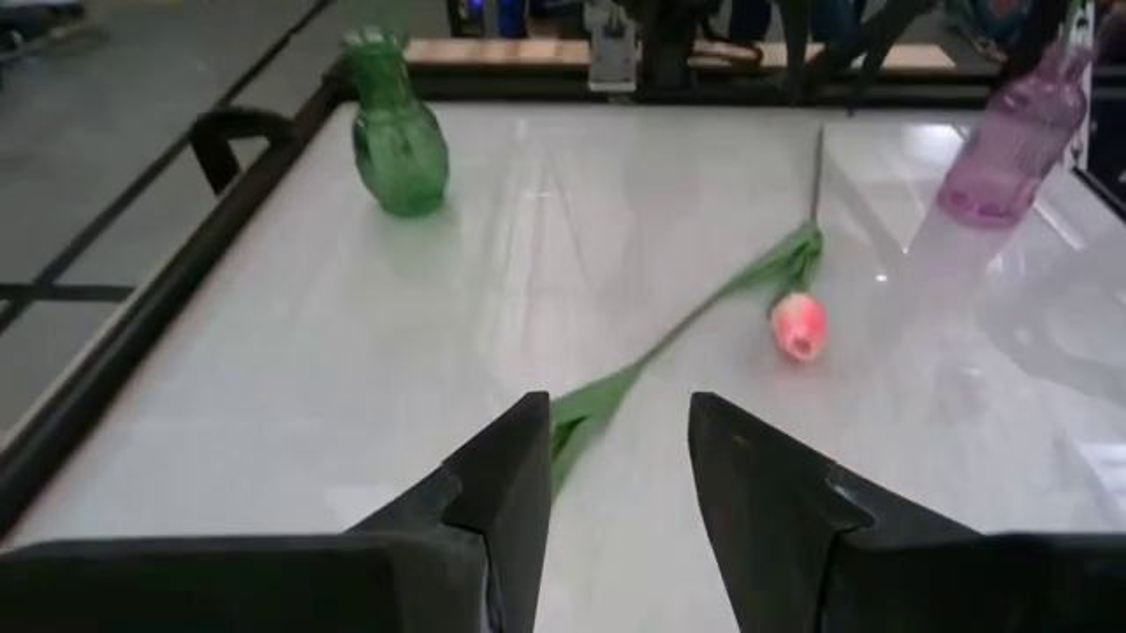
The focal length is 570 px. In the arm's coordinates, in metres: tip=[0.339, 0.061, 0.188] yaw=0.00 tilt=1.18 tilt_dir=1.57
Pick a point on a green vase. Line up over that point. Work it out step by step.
Green vase: pixel (400, 148)
Going straight down, the gripper lands: below the picture
Gap right in the picture: about -0.140 m
Gap up in the picture: about 0.344 m
Picture right, in the arm's axes = (cos(yaw), sin(yaw)) = (cos(0.00), sin(0.00)) = (1.000, 0.000)
Picture up, in the arm's axes = (-sin(yaw), cos(yaw)) = (0.000, 1.000)
Move = gap right * picture right + gap up * picture up = -0.140 * (1.000, 0.000) + 0.344 * (0.000, 1.000) = (-0.140, 0.344) m
Target = tip + move = (0.339, 0.061) + (-0.140, 0.344) = (0.199, 0.405) m
Distance to move = sqrt((-0.140)^2 + 0.344^2) = 0.371 m
Lined up before moving (within 0.02 m)? 0.371 >= 0.02, so no
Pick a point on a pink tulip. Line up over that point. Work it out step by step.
Pink tulip: pixel (799, 322)
Going straight down, the gripper lands: below the picture
Gap right in the picture: about 0.129 m
Gap up in the picture: about 0.188 m
Picture right, in the arm's axes = (cos(yaw), sin(yaw)) = (cos(0.00), sin(0.00)) = (1.000, 0.000)
Picture up, in the arm's axes = (-sin(yaw), cos(yaw)) = (0.000, 1.000)
Move = gap right * picture right + gap up * picture up = 0.129 * (1.000, 0.000) + 0.188 * (0.000, 1.000) = (0.129, 0.188) m
Target = tip + move = (0.339, 0.061) + (0.129, 0.188) = (0.468, 0.249) m
Distance to move = sqrt(0.129^2 + 0.188^2) = 0.228 m
Lined up before moving (within 0.02 m)? 0.228 >= 0.02, so no
